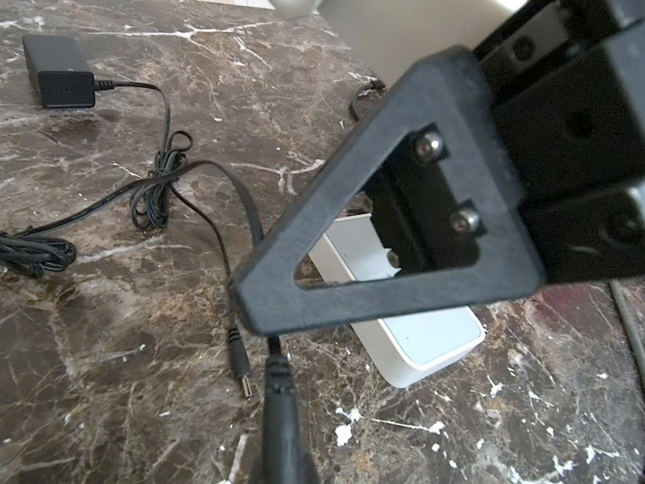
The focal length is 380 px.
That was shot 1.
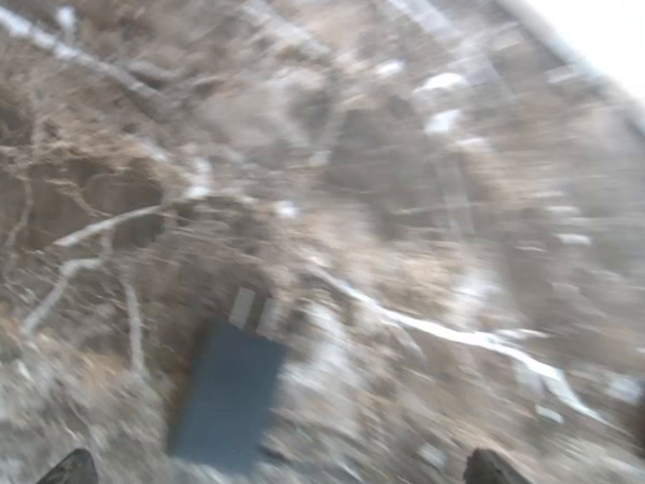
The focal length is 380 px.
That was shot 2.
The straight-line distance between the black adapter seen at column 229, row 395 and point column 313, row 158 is 11 centimeters.
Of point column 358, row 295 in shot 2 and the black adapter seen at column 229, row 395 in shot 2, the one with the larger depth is point column 358, row 295 in shot 2.
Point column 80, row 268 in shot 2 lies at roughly 14 centimeters from the camera.
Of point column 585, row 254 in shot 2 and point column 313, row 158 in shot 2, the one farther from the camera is point column 585, row 254 in shot 2.
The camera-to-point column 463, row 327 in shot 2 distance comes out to 21 centimeters.
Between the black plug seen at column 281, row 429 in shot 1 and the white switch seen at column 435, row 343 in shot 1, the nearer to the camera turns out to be the black plug.
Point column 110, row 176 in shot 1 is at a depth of 23 centimeters.
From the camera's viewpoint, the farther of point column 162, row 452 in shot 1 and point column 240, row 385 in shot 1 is point column 240, row 385 in shot 1.
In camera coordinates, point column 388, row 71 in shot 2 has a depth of 22 centimeters.
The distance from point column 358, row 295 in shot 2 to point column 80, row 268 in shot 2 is 13 centimeters.
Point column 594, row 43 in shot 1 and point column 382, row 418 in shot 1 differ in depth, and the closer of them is point column 594, row 43 in shot 1.
